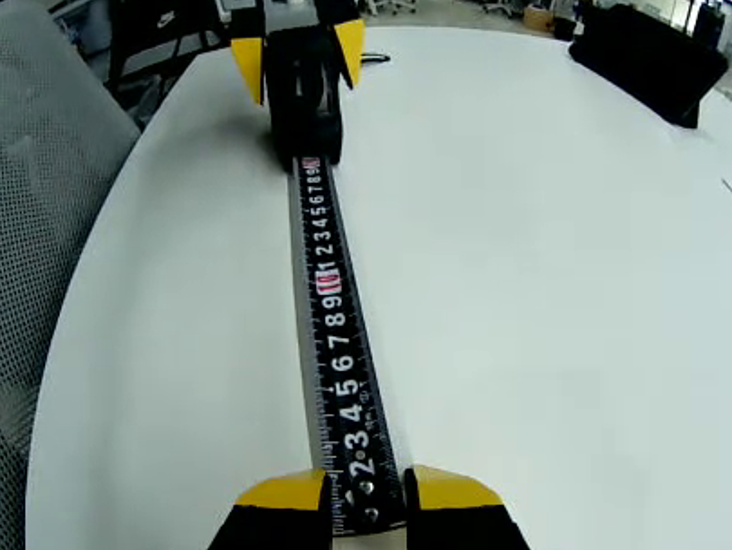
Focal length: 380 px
From where the picture was taken, the spot at (649,107) is about 36.8 centimetres away.
The camera's distance to the spot at (105,369) comes out to 14.8 centimetres.
A straight line from the spot at (649,107) to the spot at (105,369) would be 60.7 centimetres long.
When the spot at (262,447) and the spot at (487,13) are compared by distance to the camera, the closer is the spot at (262,447).
In the comparison between the spot at (42,259) and the spot at (346,512), the closer to the camera is the spot at (346,512).
Going straight from the spot at (487,13) to the spot at (262,447) covers 517.7 centimetres.
